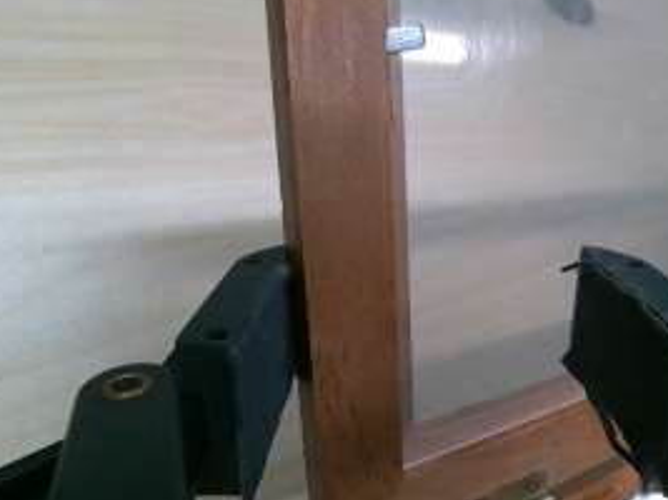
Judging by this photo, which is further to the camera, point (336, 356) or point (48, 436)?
point (48, 436)

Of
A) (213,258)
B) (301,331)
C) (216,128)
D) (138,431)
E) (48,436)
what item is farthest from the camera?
(216,128)

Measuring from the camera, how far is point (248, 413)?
0.237 feet

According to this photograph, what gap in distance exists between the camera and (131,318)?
158 millimetres

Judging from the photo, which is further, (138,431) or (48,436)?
(48,436)

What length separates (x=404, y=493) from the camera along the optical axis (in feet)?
0.309

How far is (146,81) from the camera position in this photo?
0.634ft

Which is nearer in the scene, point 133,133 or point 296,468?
point 296,468

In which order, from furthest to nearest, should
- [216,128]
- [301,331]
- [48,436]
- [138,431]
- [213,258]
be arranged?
[216,128]
[213,258]
[48,436]
[301,331]
[138,431]

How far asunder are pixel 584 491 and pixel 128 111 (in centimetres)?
17.4

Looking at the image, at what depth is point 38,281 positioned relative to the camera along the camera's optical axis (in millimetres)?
154

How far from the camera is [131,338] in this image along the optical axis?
0.509ft

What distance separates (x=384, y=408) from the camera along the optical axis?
0.292 feet

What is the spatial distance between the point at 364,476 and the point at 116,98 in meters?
0.150

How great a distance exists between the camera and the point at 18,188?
6.41 inches

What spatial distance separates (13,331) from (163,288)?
3.8 cm

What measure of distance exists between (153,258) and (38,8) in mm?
96

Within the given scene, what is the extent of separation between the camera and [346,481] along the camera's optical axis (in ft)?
0.290

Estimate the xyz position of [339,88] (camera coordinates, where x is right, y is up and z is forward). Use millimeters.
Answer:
(1, 23, 80)

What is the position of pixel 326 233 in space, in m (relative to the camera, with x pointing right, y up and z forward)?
(-0.001, 0.002, 0.081)

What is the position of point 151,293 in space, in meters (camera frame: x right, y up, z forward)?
(-0.052, -0.013, 0.162)

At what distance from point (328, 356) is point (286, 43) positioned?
0.046m

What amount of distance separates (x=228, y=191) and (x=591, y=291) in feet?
0.427
